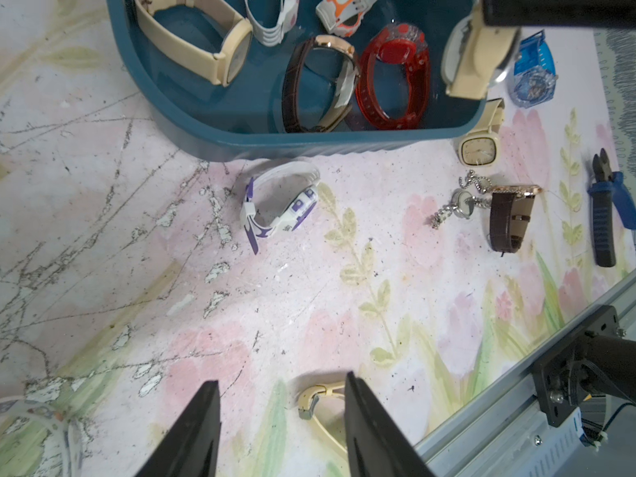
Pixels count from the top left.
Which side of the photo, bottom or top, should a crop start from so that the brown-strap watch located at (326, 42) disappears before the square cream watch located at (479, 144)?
top
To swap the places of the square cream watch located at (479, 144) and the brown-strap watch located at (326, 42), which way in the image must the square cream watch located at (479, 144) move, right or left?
left
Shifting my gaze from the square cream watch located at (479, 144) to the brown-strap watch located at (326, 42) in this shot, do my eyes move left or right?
left
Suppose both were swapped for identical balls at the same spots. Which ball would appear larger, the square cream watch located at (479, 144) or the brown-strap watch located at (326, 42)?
the brown-strap watch
